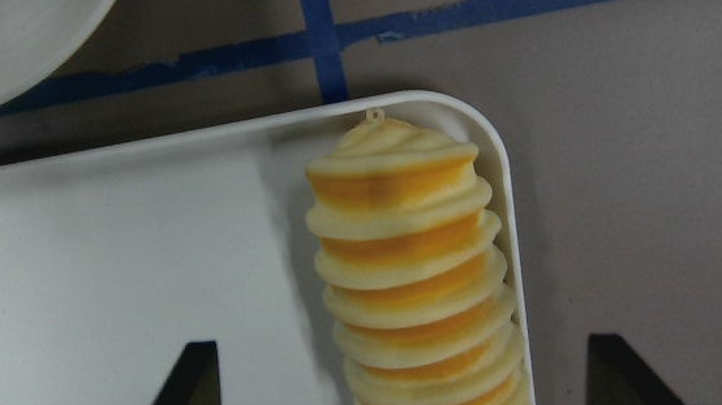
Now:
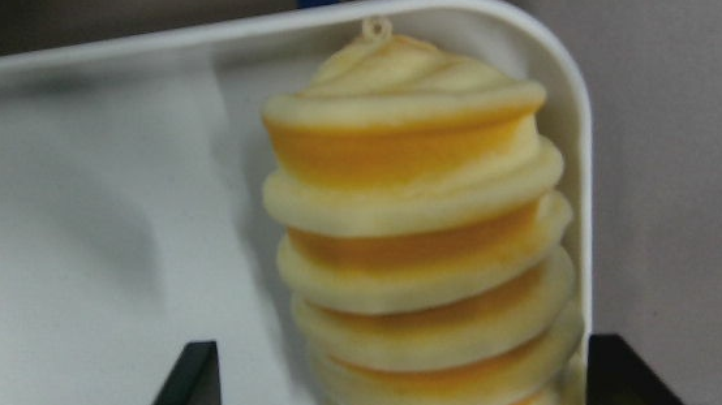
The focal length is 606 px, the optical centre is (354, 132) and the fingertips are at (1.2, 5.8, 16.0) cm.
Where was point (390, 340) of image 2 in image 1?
[391, 307]
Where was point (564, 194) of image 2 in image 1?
[495, 212]
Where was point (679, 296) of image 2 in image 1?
[585, 286]
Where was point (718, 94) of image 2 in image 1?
[591, 146]
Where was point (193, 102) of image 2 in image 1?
[254, 166]
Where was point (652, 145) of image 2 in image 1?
[553, 181]
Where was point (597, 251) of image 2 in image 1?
[525, 256]
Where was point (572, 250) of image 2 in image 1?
[506, 252]
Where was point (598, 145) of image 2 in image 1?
[517, 182]
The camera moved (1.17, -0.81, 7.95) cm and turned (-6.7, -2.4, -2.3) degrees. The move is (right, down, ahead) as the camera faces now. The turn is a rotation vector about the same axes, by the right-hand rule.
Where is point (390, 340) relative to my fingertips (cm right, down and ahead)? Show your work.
Match in image 1: (391, 307)
Lens distortion: small
Corrected for the turn = (391, 307) rotated by (6.7, 2.4, 2.3) degrees = (410, 235)
Shift in y = 235 - 340 = -105 px
Pixels from centre = 235 - 132 = 103 px
Depth = (focal length * move down - pixels from centre * move ahead) / shift = (606 * (-0.81) - 103 * 7.95) / (-105) = (-490.86 - 818.85) / (-105) = -1309.71 / (-105) = 12.5 cm
Right of the camera = (x - centre x) * depth / focal length = (390 - 354) * 12.5 / 606 = 0.7 cm
Down from the camera = (y - centre y) * depth / focal length = (340 - 132) * 12.5 / 606 = 4.3 cm
From the fingertips = (right, down, depth) - fingertips = (0.7, 4.3, 12.5) - (1.2, 5.8, 16.0) = (-0.5, -1.5, -3.5) cm
Between the fingers? no
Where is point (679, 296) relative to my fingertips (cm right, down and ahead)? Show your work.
Match in image 1: (585, 286)
Lens distortion: small
Corrected for the turn = (585, 286) rotated by (6.7, 2.4, 2.3) degrees = (604, 224)
Shift in x = 604 - 679 = -75 px
Pixels from centre = 604 - 354 = 250 px
Depth = (focal length * move right - pixels from centre * move ahead) / shift = (606 * 1.17 - 250 * 7.95) / (-75) = (709.02 - 1987.5) / (-75) = -1278.48 / (-75) = 17.0 cm
Right of the camera = (x - centre x) * depth / focal length = (679 - 354) * 17.0 / 606 = 9.1 cm
Down from the camera = (y - centre y) * depth / focal length = (296 - 132) * 17.0 / 606 = 4.6 cm
From the fingertips = (right, down, depth) - fingertips = (9.1, 4.6, 17.0) - (1.2, 5.8, 16.0) = (7.9, -1.2, 1.0) cm
Between the fingers? no
